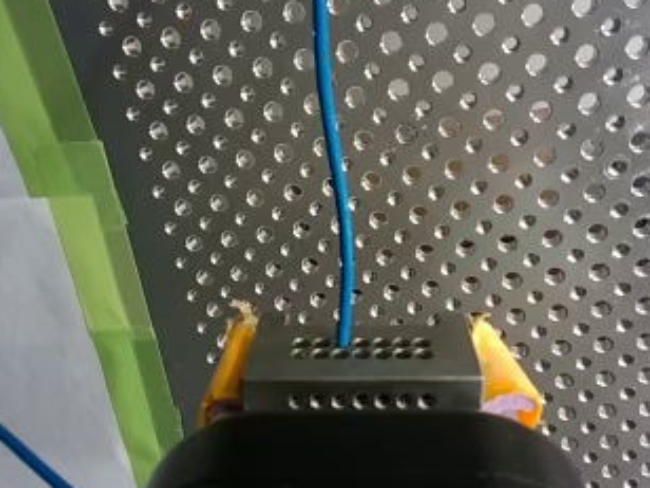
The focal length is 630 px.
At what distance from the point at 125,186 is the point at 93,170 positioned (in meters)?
0.018

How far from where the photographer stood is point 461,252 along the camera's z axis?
0.312m

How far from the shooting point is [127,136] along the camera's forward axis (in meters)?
0.322

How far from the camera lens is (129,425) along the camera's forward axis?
0.397m

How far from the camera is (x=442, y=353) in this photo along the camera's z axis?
0.110 m

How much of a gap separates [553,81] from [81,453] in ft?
1.185

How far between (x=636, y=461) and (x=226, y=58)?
0.296 m

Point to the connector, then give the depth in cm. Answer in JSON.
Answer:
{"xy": [361, 358], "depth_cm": 11.1}

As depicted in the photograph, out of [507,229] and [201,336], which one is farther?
[201,336]

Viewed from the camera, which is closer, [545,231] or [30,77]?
[545,231]

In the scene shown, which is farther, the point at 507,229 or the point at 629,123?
the point at 507,229

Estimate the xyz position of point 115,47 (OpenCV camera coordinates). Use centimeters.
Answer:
(-9.8, -9.2, 30.6)

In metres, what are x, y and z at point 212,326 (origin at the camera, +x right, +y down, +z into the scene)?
(-0.063, 0.046, 0.356)

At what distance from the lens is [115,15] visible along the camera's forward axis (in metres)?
0.301

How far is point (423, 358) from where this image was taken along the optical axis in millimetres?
110

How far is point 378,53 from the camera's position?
28.2cm

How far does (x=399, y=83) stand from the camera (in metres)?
0.287

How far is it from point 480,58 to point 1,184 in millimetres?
256
